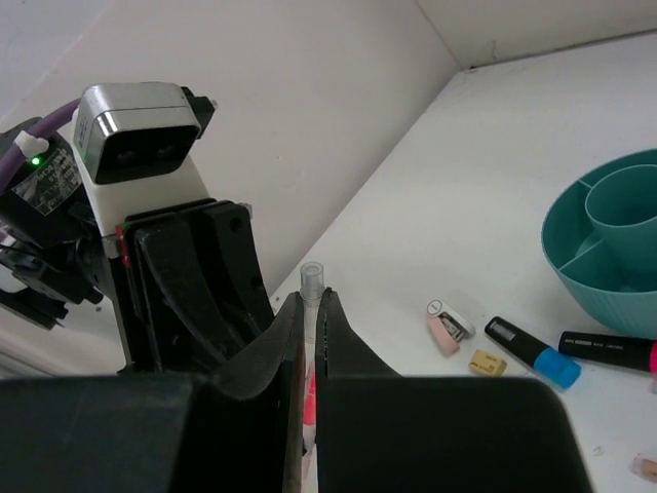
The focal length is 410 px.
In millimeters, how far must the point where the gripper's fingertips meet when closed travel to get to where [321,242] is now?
701

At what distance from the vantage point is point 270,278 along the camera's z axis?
34.41 inches

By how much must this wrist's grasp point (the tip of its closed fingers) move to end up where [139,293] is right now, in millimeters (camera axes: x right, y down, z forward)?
(-85, 2, 42)

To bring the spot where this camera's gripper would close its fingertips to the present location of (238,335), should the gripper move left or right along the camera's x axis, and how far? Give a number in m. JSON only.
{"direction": "left", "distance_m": 0.039}

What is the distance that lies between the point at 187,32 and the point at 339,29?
0.983 feet

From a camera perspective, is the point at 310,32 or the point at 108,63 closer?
the point at 108,63

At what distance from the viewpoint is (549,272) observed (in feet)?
1.466

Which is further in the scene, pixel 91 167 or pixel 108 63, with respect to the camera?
pixel 108 63

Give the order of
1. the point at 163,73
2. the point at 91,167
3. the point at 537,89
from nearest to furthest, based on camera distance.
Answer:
the point at 91,167
the point at 537,89
the point at 163,73

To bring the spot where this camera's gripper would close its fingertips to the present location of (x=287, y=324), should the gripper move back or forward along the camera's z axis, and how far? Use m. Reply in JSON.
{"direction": "back", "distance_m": 0.041}

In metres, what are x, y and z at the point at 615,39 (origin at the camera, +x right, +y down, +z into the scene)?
(0.444, -0.327, 0.625)

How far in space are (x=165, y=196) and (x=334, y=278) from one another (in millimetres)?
543

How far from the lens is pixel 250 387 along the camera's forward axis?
0.065m

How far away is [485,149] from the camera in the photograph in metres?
0.669

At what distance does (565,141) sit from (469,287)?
25.1cm

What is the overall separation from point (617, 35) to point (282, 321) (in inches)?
31.23

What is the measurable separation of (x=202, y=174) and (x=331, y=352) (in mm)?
752

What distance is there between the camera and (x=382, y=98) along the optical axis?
89.1 cm

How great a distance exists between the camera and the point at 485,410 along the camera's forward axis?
0.104 ft

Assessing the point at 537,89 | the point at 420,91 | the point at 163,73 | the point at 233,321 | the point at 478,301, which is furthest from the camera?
the point at 420,91

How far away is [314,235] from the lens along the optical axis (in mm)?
897

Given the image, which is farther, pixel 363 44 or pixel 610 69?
pixel 363 44

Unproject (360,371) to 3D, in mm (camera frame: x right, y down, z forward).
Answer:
(6, 23, 77)

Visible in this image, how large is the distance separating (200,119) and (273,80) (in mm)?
667

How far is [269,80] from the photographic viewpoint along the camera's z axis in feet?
2.595

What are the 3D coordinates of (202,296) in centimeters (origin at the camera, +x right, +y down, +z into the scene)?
(-5.9, 2.2, 18.8)

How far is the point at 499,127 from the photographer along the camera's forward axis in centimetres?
67.9
